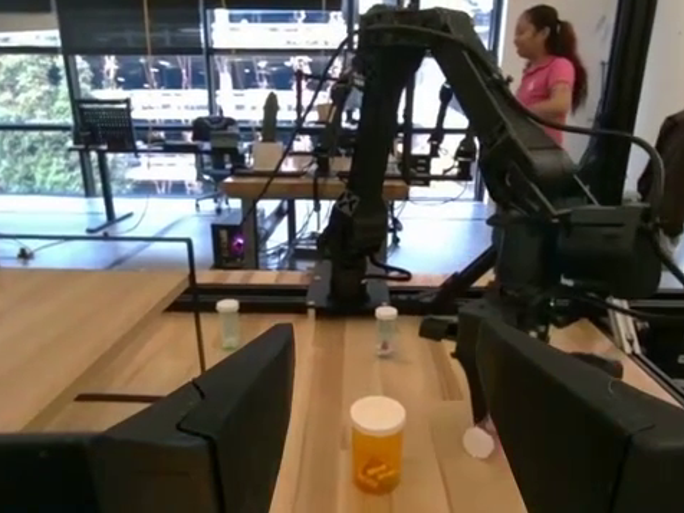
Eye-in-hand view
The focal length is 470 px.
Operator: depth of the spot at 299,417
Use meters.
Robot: 0.471m
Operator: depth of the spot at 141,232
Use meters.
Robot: 3.692m
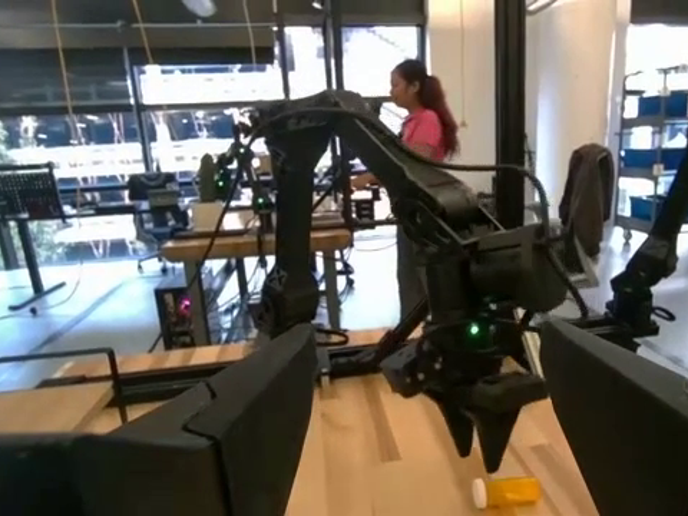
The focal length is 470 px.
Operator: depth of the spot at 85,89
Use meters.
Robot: 3.732m
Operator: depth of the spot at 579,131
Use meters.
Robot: 3.891m
